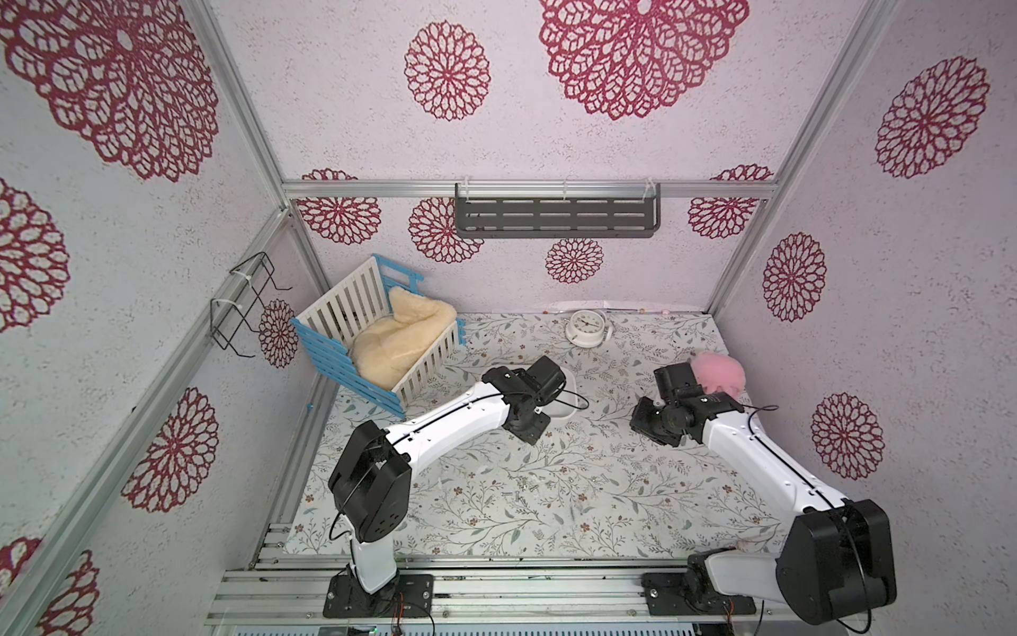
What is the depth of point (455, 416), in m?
0.532
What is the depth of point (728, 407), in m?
0.597
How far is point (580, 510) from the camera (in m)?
0.860
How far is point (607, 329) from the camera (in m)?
1.152
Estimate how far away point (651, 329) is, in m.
1.205
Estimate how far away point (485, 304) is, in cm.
125.5
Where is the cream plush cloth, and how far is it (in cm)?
(415, 319), 111.8 cm
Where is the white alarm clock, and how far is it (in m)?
(587, 328), 1.150 m
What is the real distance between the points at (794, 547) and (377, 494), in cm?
47.2
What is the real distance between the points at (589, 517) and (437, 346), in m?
0.554
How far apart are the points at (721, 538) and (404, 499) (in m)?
0.700
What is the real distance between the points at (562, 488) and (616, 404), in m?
0.275
